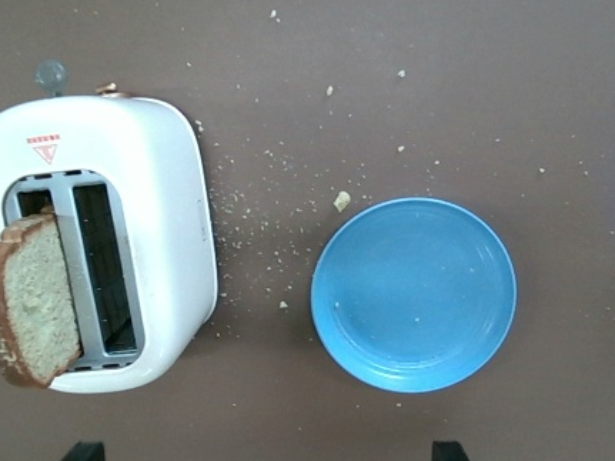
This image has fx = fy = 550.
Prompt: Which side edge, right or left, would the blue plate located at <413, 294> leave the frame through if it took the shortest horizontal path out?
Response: Right

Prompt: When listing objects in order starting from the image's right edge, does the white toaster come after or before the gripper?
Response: After

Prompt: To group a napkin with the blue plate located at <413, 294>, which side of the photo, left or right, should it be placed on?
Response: Right

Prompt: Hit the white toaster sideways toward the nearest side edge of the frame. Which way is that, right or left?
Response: Left

